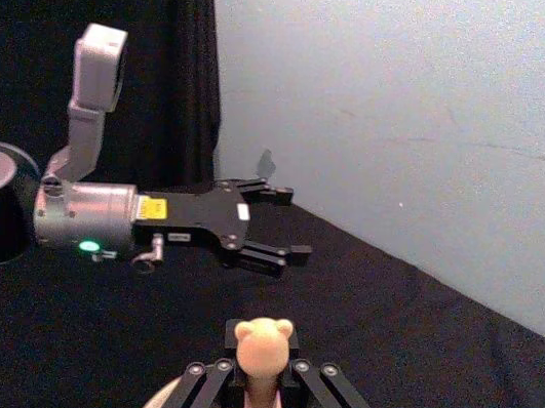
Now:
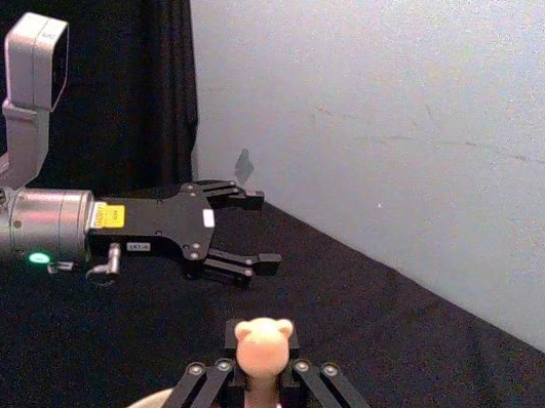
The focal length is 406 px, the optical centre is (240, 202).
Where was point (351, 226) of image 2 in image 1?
[371, 224]
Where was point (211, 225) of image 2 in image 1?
[246, 218]
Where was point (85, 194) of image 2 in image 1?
[131, 188]
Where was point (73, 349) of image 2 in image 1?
[113, 332]
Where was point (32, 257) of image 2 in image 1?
[83, 245]
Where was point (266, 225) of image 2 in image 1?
[288, 222]
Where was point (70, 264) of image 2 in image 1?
[113, 254]
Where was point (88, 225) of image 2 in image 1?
[134, 216]
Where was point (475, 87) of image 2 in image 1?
[496, 91]
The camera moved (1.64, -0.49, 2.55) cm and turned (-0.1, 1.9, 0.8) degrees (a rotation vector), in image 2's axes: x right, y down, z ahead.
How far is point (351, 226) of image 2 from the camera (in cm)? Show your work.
In image 1: (371, 224)
Lens distortion: small
Corrected for the turn = (371, 224) rotated by (0.1, -1.9, -0.8) degrees = (357, 221)
Disparity in x = 357 - 351 = 6 px, too small to triangulate
Depth by eye ≈ 58.6 cm
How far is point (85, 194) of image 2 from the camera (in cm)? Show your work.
In image 1: (131, 188)
Lens distortion: small
Corrected for the turn = (131, 188) rotated by (0.1, -1.9, -0.8) degrees = (116, 189)
Disparity in x = 116 - 85 = 31 px
Pixels from centre = 116 - 240 = -124 px
Depth = (focal length × move right - pixels from centre × move ahead) / disparity = (406 × 1.64 - (-124) × 2.55) / 31 = (665.84 - (-316.2)) / 31 = 982.04 / 31 = 31.7 cm
